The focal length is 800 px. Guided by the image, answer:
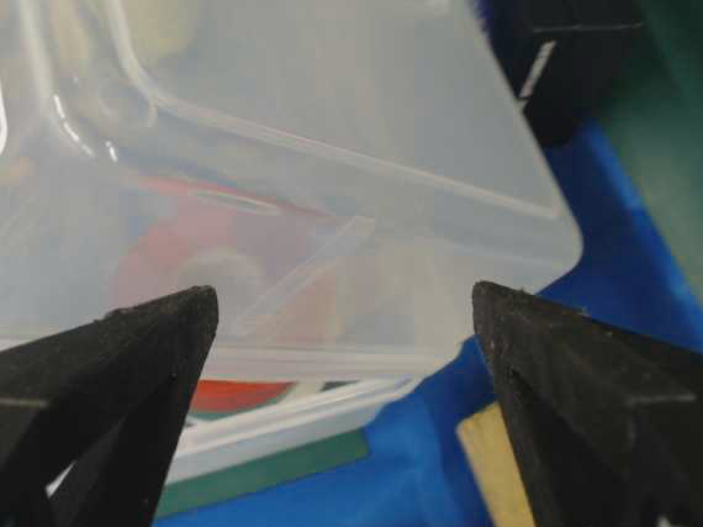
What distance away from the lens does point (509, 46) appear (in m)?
0.353

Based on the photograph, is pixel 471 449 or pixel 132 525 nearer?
pixel 132 525

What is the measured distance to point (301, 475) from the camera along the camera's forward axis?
0.328 meters

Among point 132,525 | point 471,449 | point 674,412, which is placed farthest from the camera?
point 471,449

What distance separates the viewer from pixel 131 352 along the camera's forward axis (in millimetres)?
113

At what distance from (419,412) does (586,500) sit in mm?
231

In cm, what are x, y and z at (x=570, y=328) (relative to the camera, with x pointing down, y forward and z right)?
(0.9, 11.5, 3.1)

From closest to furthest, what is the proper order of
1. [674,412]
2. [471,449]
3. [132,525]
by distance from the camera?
[674,412] → [132,525] → [471,449]

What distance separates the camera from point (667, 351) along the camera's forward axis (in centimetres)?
10.5

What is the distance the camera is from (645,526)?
0.084m

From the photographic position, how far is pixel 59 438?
9.2 centimetres

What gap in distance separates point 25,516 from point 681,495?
0.068 metres

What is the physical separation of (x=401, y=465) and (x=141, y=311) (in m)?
0.227

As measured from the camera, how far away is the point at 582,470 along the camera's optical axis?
120mm

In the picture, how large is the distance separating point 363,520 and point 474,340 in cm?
9.6

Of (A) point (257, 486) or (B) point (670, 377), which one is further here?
(A) point (257, 486)

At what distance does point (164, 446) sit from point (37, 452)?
4.5 centimetres

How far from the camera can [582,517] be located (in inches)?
4.53

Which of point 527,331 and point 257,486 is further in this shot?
point 257,486

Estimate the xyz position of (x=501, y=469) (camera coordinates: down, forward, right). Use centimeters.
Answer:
(7.9, 30.6, 5.7)

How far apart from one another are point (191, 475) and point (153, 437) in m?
0.202

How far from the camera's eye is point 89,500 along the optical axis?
0.117 m

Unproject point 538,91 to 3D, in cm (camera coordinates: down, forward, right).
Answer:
(-7.9, 37.2, 8.7)
